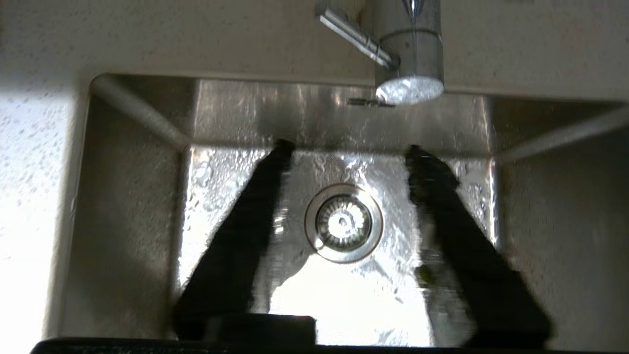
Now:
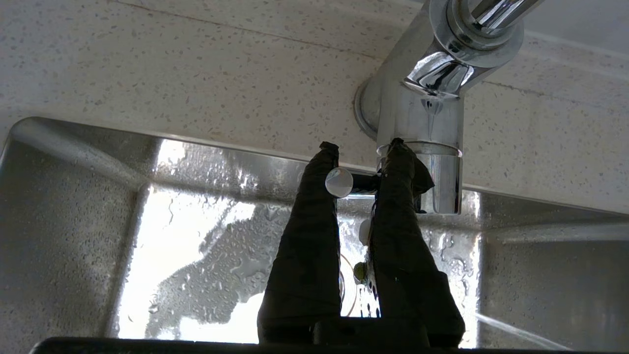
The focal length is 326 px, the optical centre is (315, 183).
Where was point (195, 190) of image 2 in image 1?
[229, 146]
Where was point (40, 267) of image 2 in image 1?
[119, 202]
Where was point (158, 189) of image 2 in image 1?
[198, 149]
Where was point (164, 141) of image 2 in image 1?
[201, 83]
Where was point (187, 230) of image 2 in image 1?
[227, 182]
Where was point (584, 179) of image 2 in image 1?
[571, 71]
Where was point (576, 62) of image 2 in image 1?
out of view
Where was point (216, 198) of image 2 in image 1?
[248, 151]
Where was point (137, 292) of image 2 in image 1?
[192, 237]
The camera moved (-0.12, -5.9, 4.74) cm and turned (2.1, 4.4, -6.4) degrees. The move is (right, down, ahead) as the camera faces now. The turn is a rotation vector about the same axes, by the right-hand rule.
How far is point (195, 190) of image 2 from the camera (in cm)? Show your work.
In image 1: (229, 146)
Lens distortion: small
With the camera's turn undone = (229, 146) rotated by (-2.1, -4.4, 6.4) degrees = (206, 146)
Parallax in y = 146 − 190 = -44 px
Pixels from centre = 146 − 183 = -37 px
Depth = (focal length × move down − pixels from centre × move ahead) / parallax = (326 × (-5.9) − (-37) × 4.74) / (-44) = (-1923.4 − (-175.38)) / (-44) = -1748.02 / (-44) = 39.7 cm
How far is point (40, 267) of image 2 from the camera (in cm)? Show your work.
In image 1: (119, 202)
Lens distortion: small
With the camera's turn undone = (119, 202) rotated by (-2.1, -4.4, 6.4) degrees = (81, 191)
Parallax in y = 191 − 267 = -76 px
Pixels from centre = 191 − 183 = 8 px
Depth = (focal length × move down − pixels from centre × move ahead) / parallax = (326 × (-5.9) − 8 × 4.74) / (-76) = (-1923.4 − 37.92) / (-76) = -1961.32 / (-76) = 25.8 cm
